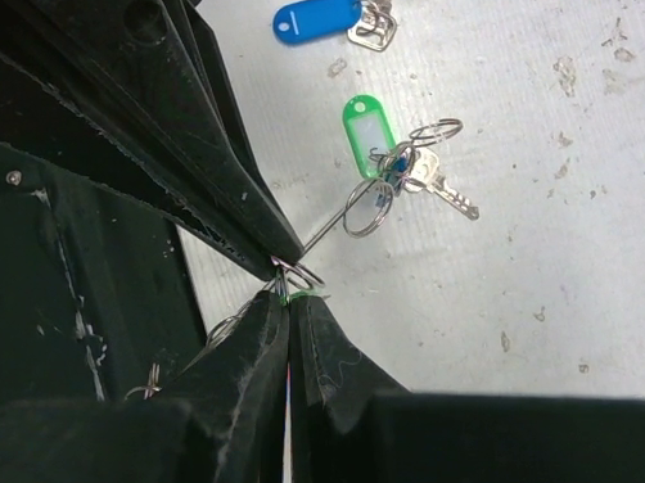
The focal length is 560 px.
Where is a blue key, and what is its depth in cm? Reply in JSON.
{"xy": [324, 16], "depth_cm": 29.9}
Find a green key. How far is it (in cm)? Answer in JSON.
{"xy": [365, 118], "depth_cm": 30.4}
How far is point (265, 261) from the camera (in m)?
0.16
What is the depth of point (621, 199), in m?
0.30
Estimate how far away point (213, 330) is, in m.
0.31
